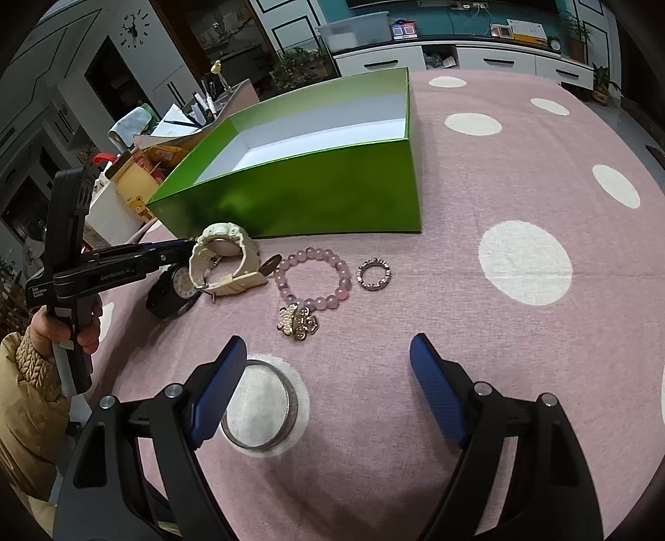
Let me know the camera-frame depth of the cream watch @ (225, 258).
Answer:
Approx. 9.2 in.
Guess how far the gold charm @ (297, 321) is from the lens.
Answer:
Approx. 6.1 in.
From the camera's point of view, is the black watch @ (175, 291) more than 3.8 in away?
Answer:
Yes.
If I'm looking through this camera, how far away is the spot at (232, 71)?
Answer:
Approx. 90.6 in.
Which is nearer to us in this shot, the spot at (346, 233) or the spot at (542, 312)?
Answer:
The spot at (542, 312).
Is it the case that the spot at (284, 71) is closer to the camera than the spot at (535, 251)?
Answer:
No.
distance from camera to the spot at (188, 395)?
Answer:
Approx. 2.6 in.
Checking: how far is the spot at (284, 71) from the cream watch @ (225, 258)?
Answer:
Approx. 77.4 in.
